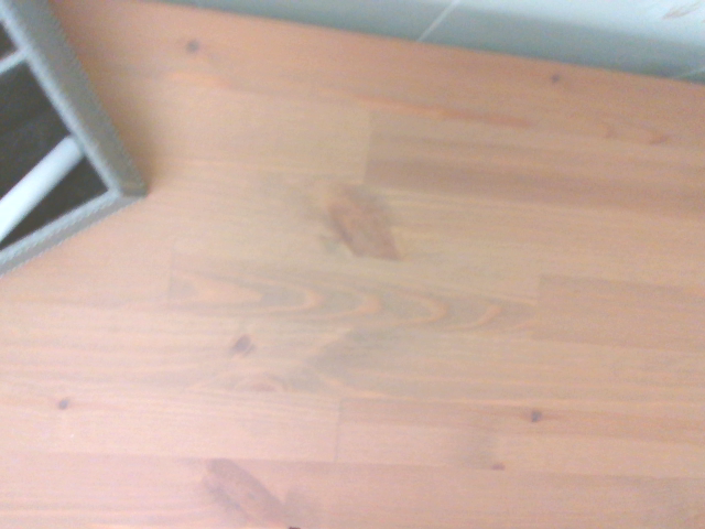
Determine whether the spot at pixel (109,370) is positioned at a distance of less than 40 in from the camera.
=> yes
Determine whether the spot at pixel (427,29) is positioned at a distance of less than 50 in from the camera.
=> yes
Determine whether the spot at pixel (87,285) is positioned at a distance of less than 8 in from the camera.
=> no
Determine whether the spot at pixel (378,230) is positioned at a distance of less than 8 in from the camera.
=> no
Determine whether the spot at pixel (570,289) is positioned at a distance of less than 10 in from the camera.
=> no
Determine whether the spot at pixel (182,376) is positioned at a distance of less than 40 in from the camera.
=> yes
